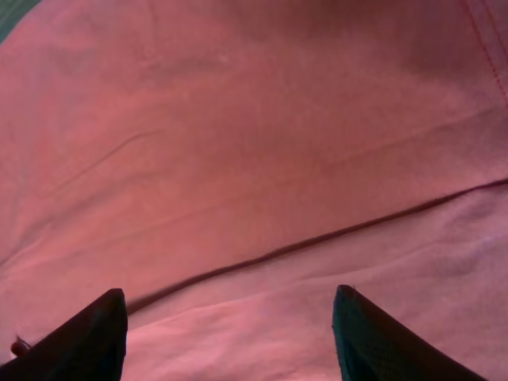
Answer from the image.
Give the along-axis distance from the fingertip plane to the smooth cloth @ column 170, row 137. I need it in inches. Around 6 in forward.
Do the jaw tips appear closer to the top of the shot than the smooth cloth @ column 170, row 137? No.
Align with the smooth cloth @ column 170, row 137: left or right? Should be left.
